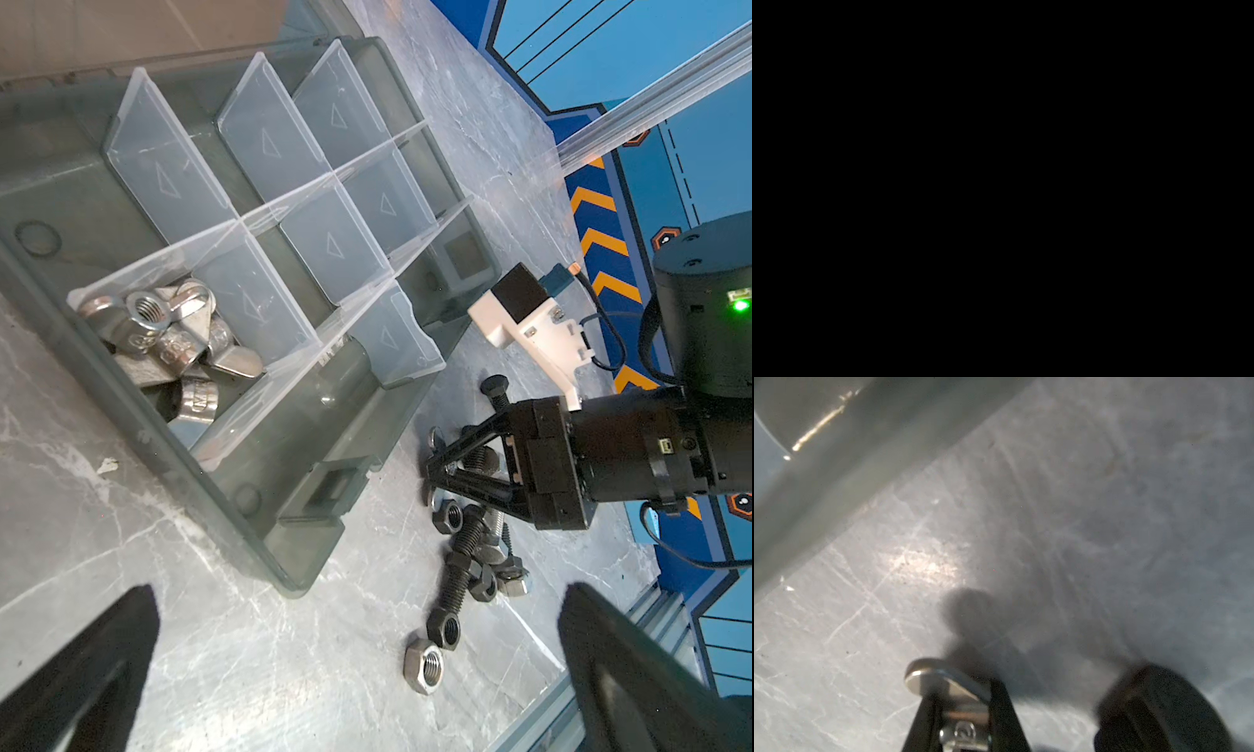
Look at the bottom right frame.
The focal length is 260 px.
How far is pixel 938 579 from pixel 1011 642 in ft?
0.101

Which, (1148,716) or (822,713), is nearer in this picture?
(1148,716)

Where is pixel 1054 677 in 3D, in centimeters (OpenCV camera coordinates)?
(1.6, 3.5, 9.4)

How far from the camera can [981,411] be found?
5.9 centimetres

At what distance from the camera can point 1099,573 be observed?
75 mm

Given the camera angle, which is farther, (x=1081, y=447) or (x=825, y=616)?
(x=825, y=616)

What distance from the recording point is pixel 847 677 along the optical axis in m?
0.109

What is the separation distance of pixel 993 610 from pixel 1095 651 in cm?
3.2

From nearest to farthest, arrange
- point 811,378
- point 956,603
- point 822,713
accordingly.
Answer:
point 811,378
point 956,603
point 822,713

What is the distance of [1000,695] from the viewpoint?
0.291 ft

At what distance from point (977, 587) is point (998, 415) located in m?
0.045

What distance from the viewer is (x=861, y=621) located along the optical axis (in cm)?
9.4

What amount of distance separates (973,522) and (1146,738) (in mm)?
67

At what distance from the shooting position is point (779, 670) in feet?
0.376

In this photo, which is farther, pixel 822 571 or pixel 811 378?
pixel 822 571

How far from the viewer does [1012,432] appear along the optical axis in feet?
0.201

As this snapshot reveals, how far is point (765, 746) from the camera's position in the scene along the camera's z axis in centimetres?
15.0

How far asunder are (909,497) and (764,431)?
0.045 metres

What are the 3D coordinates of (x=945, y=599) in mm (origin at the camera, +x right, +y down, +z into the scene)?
(-20, 10, 85)

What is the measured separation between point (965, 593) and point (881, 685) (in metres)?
0.061

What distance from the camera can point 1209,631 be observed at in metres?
0.079

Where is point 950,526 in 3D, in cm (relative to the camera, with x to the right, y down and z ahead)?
(-1.6, -1.0, 7.3)

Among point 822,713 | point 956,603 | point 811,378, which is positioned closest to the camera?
point 811,378
